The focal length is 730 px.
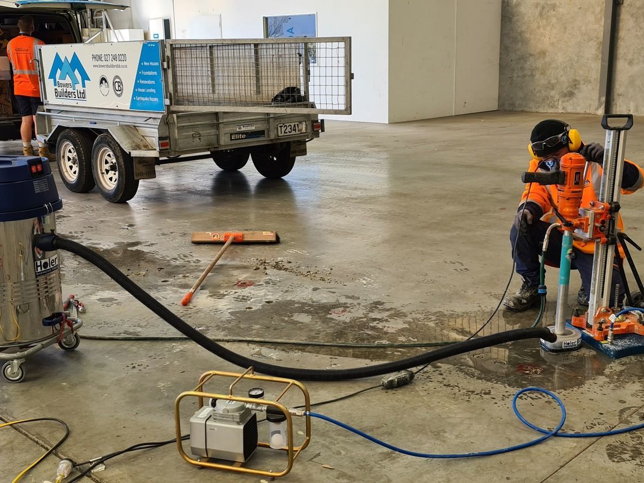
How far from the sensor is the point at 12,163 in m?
3.19

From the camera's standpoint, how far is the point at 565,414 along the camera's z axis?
2.90 m

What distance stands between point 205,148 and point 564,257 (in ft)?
14.3

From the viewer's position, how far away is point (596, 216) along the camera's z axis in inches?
127

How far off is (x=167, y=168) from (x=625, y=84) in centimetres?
957

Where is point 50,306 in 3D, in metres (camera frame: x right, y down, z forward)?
(-1.26, 0.30, 3.35)

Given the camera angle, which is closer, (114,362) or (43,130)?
(114,362)

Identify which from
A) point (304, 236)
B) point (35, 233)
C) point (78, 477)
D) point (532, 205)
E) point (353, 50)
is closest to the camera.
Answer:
point (78, 477)

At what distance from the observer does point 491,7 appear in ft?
50.6

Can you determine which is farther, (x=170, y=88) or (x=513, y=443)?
(x=170, y=88)

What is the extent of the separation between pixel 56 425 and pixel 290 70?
4.22 m

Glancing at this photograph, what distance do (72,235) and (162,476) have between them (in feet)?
12.9

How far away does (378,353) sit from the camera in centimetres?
358

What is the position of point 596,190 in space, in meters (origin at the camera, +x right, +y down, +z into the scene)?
(1.36, -0.25, 3.62)

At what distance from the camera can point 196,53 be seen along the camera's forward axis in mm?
6416

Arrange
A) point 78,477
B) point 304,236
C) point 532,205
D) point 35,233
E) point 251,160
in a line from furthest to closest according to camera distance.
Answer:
point 251,160 → point 304,236 → point 532,205 → point 35,233 → point 78,477

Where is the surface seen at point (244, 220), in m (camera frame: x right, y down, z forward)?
(-0.69, -0.18, 6.49)

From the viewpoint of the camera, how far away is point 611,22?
14.1 metres

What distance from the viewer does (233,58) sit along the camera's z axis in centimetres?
631

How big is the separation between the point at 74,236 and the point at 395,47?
9014 millimetres

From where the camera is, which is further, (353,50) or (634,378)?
(353,50)

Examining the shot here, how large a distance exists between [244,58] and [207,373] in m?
4.16

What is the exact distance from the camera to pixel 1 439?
283cm
